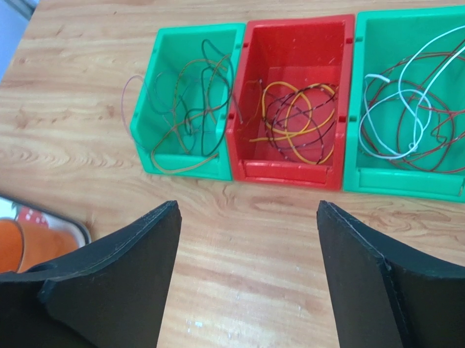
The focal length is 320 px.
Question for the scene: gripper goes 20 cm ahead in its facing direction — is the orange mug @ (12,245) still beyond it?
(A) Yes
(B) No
B
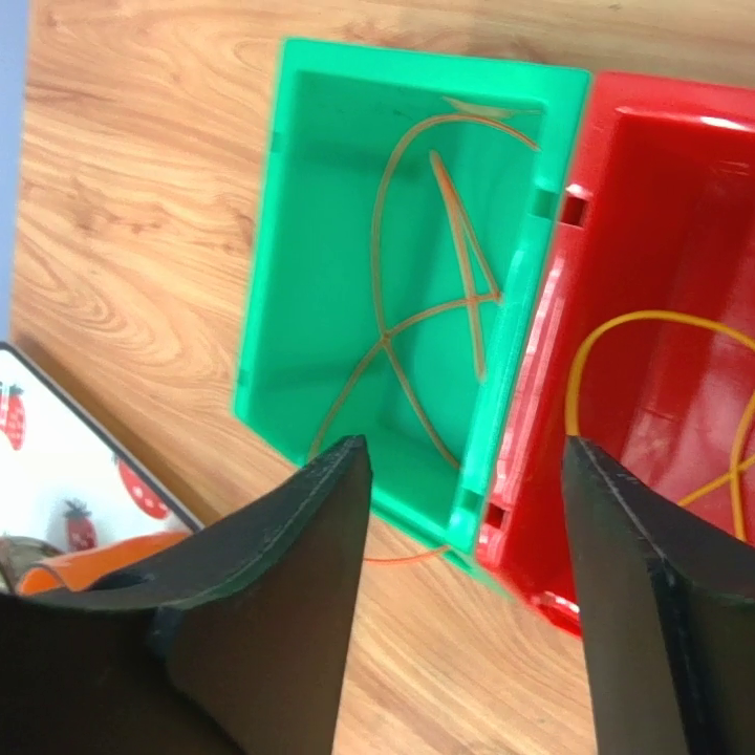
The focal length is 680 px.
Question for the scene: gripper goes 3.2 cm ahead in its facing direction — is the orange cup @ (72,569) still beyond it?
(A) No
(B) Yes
B
